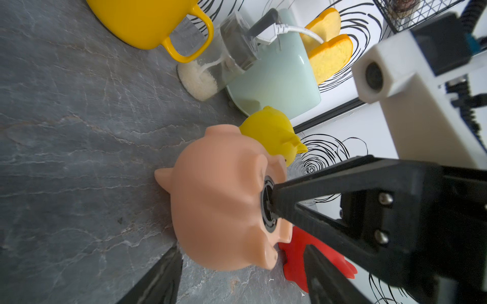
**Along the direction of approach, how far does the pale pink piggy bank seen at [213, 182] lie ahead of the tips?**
~3.5 cm

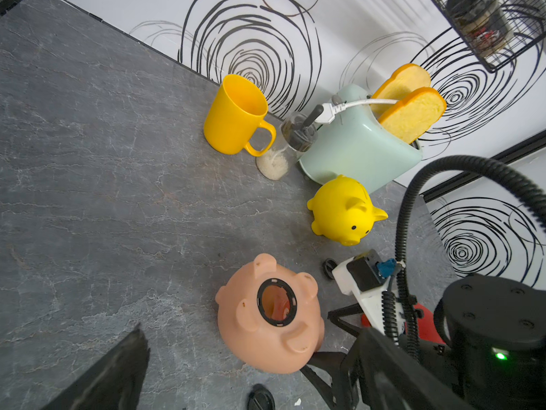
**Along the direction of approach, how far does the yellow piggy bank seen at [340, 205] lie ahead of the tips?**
~29.1 cm

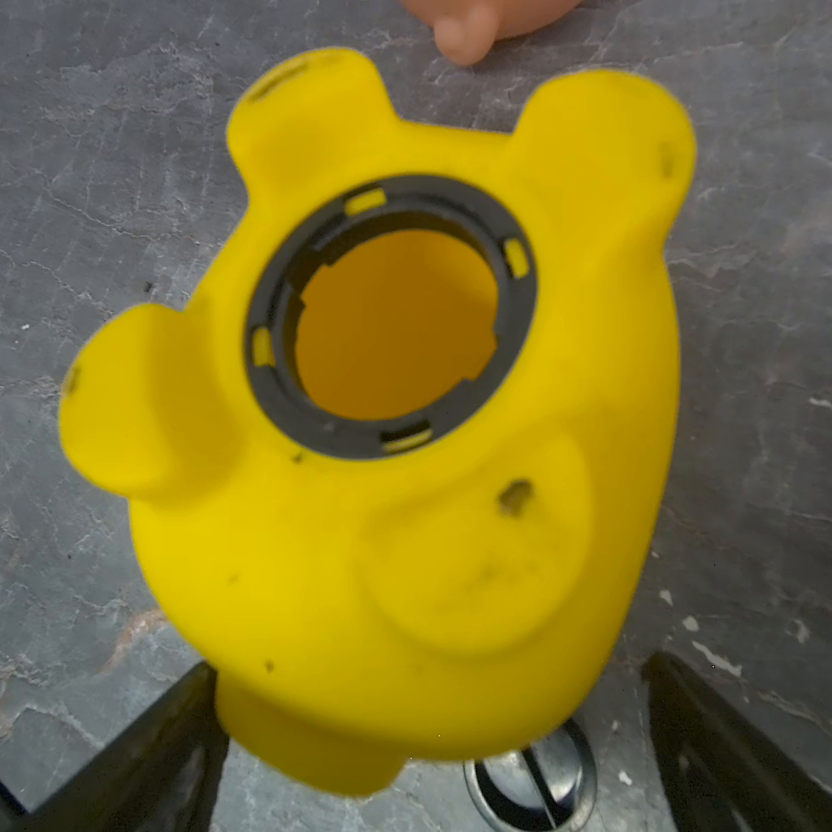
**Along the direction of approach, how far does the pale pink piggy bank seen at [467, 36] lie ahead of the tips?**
~11.9 cm

